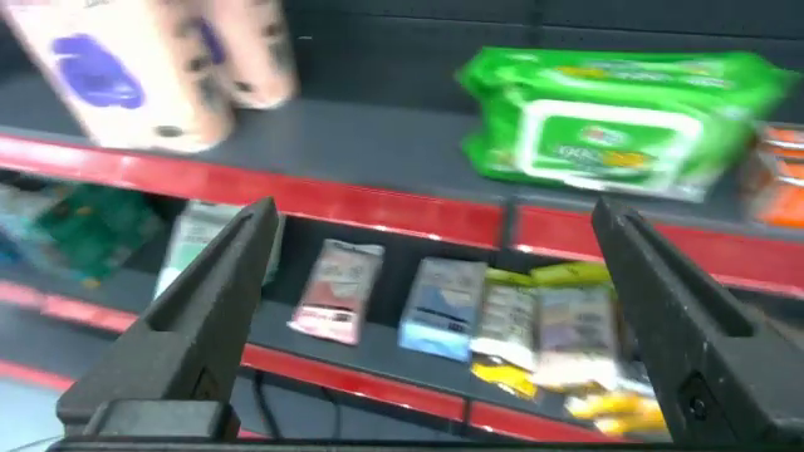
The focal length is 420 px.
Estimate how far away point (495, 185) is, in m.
0.378
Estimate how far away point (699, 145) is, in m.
0.300
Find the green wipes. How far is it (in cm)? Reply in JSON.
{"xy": [628, 107], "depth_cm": 29.4}
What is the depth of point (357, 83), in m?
0.536
